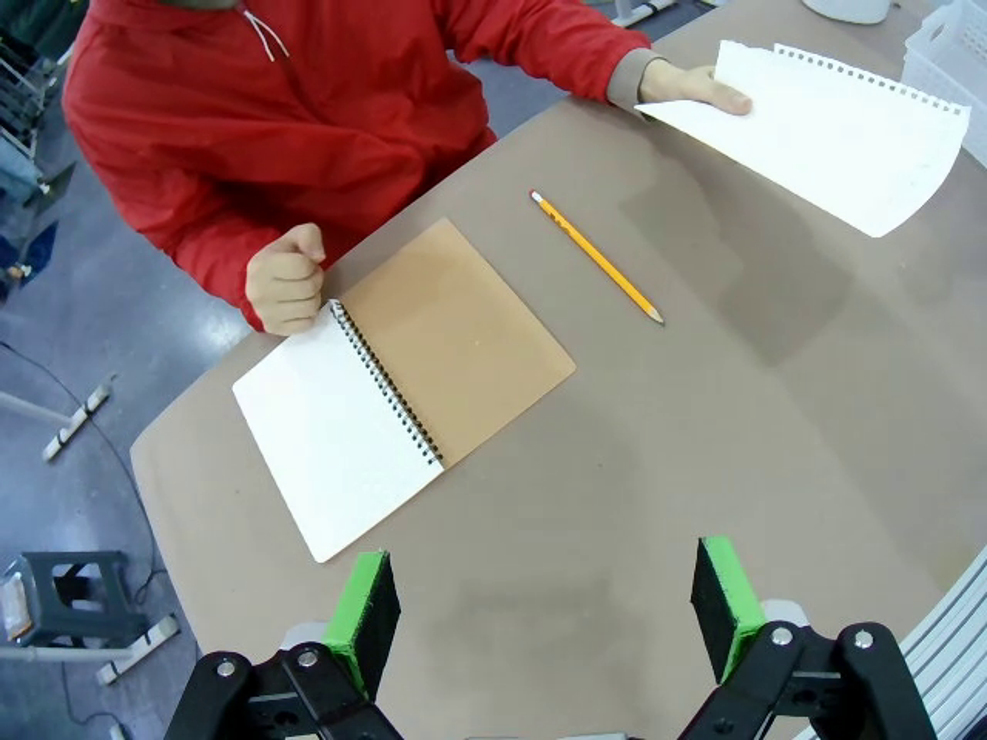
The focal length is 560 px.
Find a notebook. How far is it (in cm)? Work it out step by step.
Position in the image: (417, 366)
Edge pixels: (272, 476), (511, 291)
Span in pixels = √((511 − 272)² + (476 − 291)²) = 302 px
Real span ≈ 28.2 cm
Depth = focal length × real span ÷ span in pixels = 560 × 28.2 ÷ 302 = 52.3 cm
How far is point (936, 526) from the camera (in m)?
0.33
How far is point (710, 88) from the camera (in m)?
0.38
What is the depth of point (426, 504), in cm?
45.3
